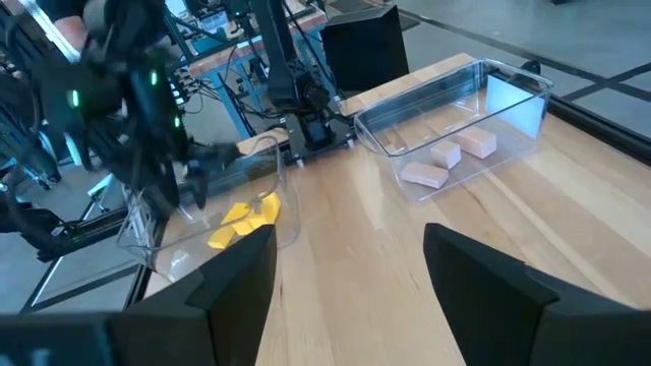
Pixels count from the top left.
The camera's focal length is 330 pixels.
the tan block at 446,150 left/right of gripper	Right.
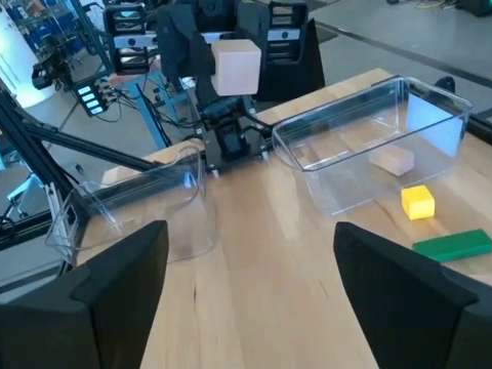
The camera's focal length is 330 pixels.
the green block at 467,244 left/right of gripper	Right.
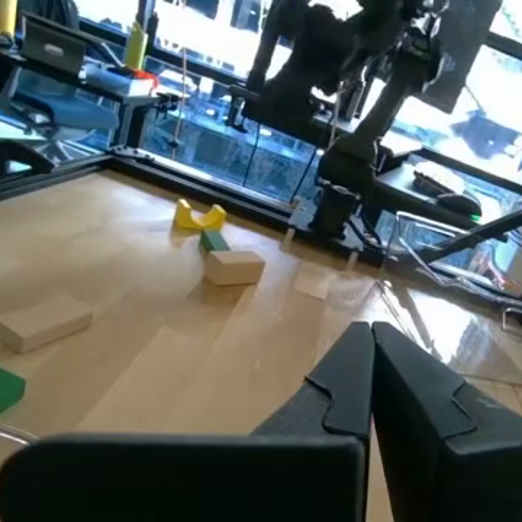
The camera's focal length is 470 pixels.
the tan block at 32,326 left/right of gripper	Left.
